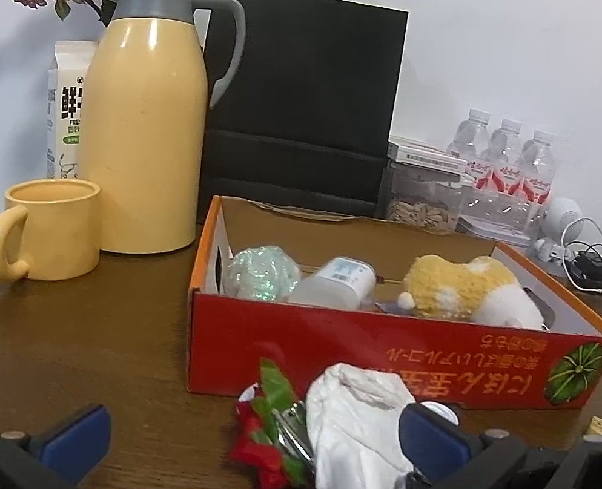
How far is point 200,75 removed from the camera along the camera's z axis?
454 mm

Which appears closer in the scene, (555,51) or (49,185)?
(49,185)

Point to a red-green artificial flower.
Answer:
(268, 431)

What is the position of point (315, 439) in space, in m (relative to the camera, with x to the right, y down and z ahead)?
(0.008, 0.087, 0.191)

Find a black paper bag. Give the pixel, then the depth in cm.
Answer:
(307, 92), 56.9 cm

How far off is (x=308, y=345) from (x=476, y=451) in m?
0.166

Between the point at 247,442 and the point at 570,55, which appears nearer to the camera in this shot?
the point at 247,442

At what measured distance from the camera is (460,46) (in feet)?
2.149

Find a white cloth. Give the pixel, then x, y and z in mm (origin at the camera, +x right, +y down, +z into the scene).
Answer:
(356, 437), at (27, 88, 194)

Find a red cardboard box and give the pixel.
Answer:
(380,358)

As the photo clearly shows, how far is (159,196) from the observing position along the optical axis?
45.2 cm

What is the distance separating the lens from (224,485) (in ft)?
0.660

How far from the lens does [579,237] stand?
74.5cm

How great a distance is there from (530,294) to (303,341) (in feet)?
0.956

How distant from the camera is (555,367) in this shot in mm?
291

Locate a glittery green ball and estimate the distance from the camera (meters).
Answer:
(262, 270), 0.352 meters

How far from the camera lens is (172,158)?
0.450 meters

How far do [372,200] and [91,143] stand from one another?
36.3 cm

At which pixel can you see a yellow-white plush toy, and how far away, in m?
(471,288), 0.350 m

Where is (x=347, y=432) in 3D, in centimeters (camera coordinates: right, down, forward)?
(2.3, 8.5, 19.3)

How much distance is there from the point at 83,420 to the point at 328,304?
19.5 centimetres

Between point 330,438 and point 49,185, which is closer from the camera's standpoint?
point 330,438

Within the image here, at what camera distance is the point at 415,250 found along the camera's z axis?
0.499m
